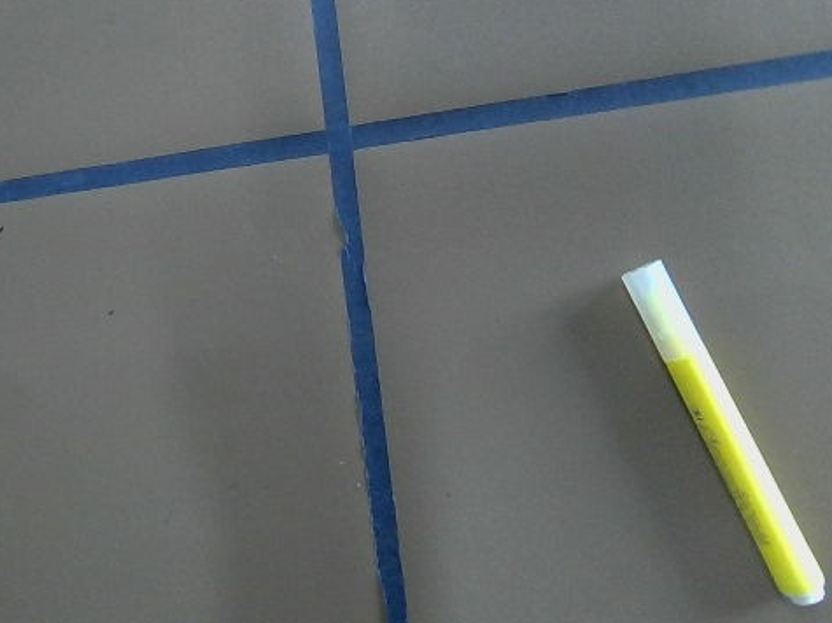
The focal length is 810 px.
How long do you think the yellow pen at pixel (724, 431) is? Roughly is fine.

About 5 inches.

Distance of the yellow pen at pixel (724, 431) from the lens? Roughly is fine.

I'd estimate 12 inches.

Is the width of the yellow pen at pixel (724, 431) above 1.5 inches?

no

